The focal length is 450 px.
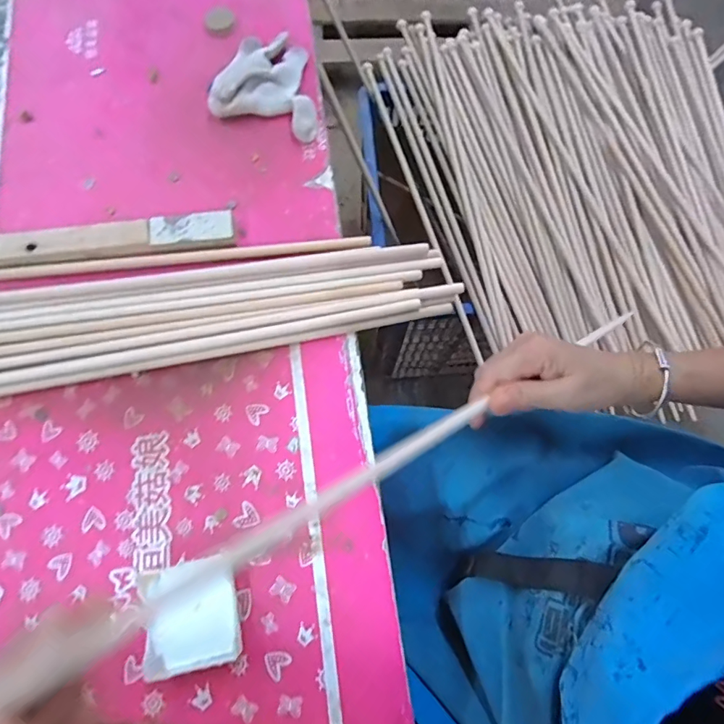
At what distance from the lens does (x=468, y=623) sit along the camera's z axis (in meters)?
0.419

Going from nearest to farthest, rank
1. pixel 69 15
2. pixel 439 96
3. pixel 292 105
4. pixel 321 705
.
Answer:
pixel 321 705 → pixel 292 105 → pixel 69 15 → pixel 439 96

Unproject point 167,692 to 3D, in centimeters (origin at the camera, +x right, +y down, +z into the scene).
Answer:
(-15.0, 25.6, 35.2)

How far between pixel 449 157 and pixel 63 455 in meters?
0.702

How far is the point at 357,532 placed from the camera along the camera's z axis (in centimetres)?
38.4

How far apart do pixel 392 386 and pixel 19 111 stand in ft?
2.643

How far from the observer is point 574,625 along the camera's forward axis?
1.109 feet

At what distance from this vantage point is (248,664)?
0.356 meters

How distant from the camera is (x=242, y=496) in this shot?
392 millimetres

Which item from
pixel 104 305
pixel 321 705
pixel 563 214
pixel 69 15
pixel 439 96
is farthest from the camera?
pixel 439 96

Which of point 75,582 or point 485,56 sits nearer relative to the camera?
point 75,582

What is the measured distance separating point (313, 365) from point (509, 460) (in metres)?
0.225

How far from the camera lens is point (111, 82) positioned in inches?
20.24

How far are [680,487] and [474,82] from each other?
739mm

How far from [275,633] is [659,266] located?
0.712 meters

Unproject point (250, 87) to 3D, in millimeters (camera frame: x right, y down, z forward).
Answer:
(-119, -291, 484)

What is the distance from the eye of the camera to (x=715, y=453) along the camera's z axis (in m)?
0.408

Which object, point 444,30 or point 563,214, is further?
point 444,30

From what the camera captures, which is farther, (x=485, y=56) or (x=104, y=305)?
(x=485, y=56)

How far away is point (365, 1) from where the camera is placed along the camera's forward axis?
4.193ft

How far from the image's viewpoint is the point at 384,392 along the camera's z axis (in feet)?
3.538

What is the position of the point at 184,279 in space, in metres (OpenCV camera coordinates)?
(-0.171, -0.080, 0.439)

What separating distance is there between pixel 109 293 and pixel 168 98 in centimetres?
24.1
